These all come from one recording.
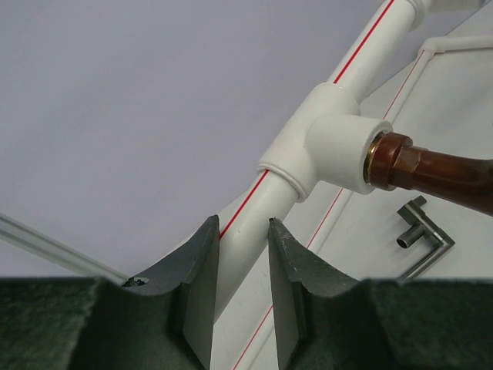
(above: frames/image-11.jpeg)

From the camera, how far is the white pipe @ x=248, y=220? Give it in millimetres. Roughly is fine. 138
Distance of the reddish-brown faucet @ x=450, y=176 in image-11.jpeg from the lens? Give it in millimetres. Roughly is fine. 113
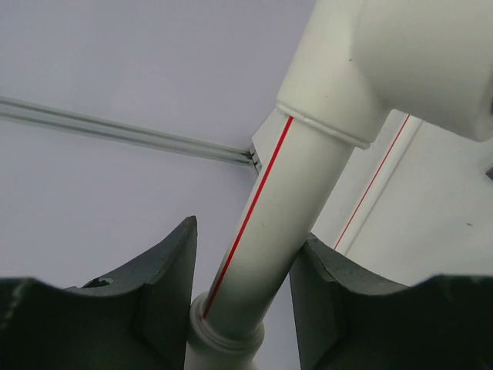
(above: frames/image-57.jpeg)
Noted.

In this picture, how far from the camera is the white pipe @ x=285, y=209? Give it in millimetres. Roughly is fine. 100
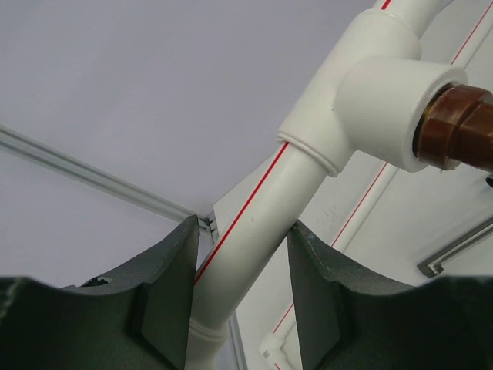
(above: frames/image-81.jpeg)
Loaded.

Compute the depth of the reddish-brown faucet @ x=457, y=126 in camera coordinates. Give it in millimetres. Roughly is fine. 97
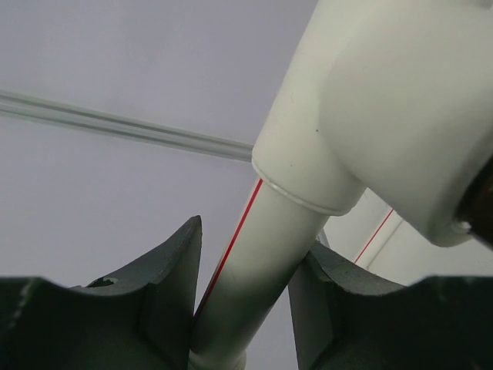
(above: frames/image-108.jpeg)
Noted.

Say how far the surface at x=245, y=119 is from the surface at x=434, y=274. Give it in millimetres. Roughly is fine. 442
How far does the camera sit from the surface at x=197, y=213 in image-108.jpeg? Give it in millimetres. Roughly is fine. 564
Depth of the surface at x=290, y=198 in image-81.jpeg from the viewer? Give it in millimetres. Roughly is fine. 129
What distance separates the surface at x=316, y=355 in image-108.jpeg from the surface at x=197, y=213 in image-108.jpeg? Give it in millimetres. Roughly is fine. 494
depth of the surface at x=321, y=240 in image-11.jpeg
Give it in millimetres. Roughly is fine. 548
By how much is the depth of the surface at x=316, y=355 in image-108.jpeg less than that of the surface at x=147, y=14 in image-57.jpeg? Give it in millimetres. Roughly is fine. 378
